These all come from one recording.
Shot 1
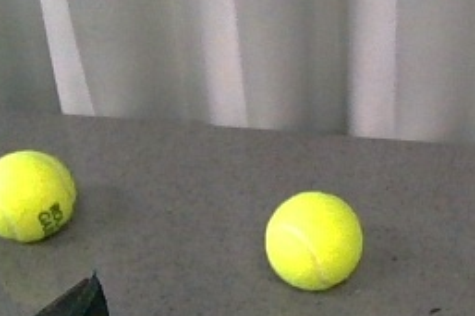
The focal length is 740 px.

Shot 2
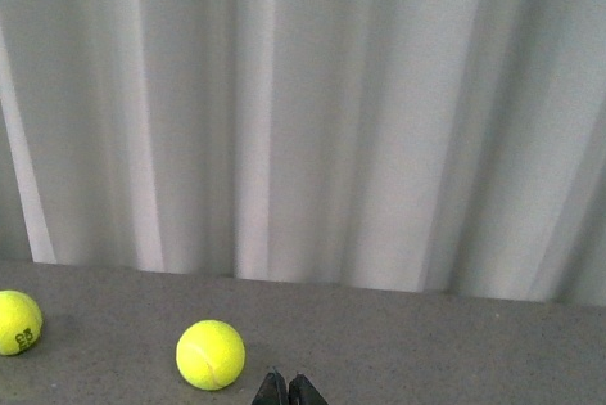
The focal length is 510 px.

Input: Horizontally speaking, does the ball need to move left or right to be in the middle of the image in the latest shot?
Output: Right.
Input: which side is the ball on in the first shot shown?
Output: Right.
